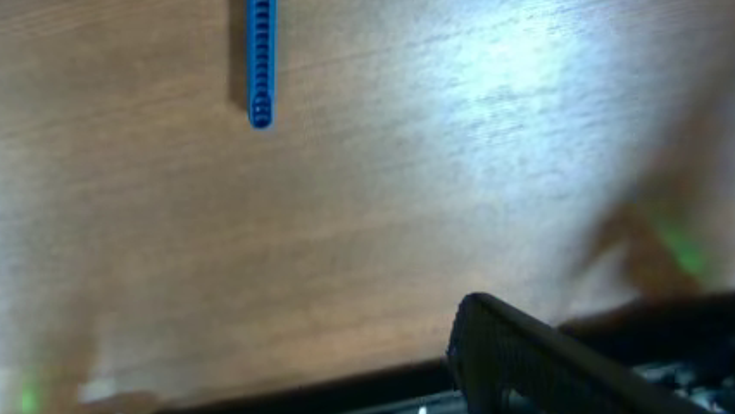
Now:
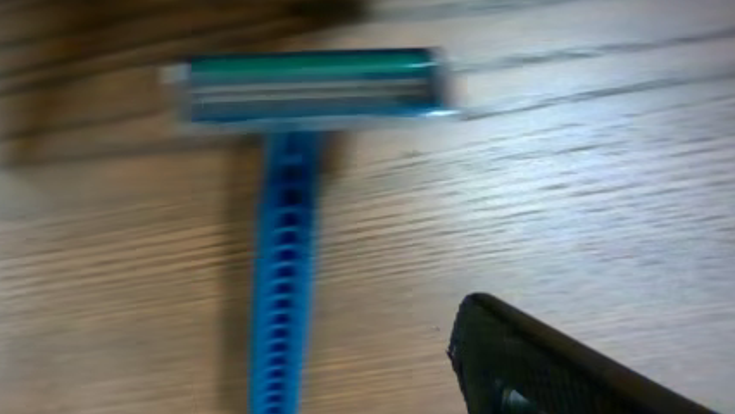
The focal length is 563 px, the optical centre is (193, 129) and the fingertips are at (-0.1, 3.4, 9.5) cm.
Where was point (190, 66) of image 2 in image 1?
out of view
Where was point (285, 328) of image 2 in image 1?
[265, 33]
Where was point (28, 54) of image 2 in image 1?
out of view
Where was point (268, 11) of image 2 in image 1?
out of view
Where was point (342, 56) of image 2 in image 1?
out of view
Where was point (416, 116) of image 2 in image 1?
out of view
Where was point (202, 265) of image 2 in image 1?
out of view
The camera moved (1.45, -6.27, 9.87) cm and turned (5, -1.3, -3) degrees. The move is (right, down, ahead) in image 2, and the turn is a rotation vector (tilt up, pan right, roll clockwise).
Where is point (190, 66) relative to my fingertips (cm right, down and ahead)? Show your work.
Match in image 1: out of view, so can't triangulate
Depth by eye ≈ 8.5 cm
Right of the camera = (x − centre x) × depth / focal length = (190 − 193) × 8.5 / 563 = 0.0 cm
Down from the camera = (y − centre y) × depth / focal length = (66 − 129) × 8.5 / 563 = -1.0 cm
Offset = (right, down, depth) − fingertips = (0.0, -1.0, 8.5) − (-0.1, 3.4, 9.5) = (0.1, -4.4, -1.0) cm
Would the fingertips close on that exact spot? no
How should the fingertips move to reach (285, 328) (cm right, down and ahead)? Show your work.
Match in image 1: (265, 33)
Lens distortion: small
With the camera's turn undone = (265, 33) rotated by (-5, 1.3, 3) degrees = (281, 87)
Shift in y = 87 − 328 = -241 px
Pixels from centre = 87 − 129 = -42 px
Depth = (focal length × move down − pixels from centre × move ahead) / shift = (563 × (-6.27) − (-42) × 9.87) / (-241) = (-3530.01 − (-414.54)) / (-241) = -3115.47 / (-241) = 12.9 cm
Right of the camera = (x − centre x) × depth / focal length = (285 − 193) × 12.9 / 563 = 2.1 cm
Down from the camera = (y − centre y) × depth / focal length = (328 − 129) × 12.9 / 563 = 4.6 cm
Offset = (right, down, depth) − fingertips = (2.1, 4.6, 12.9) − (-0.1, 3.4, 9.5) = (2.2, 1.2, 3.4) cm
Would the fingertips close on that exact spot? no
